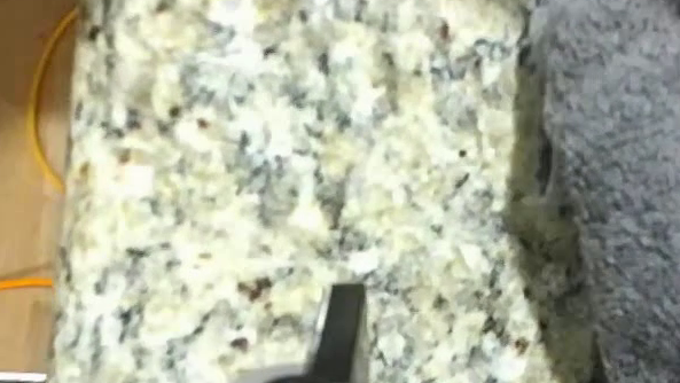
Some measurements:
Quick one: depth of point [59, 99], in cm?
110.7cm

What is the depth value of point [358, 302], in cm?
14.5cm

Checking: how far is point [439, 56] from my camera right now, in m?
0.208m

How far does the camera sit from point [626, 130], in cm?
16.8cm

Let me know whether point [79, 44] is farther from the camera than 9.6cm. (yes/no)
yes

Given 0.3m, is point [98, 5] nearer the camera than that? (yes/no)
yes

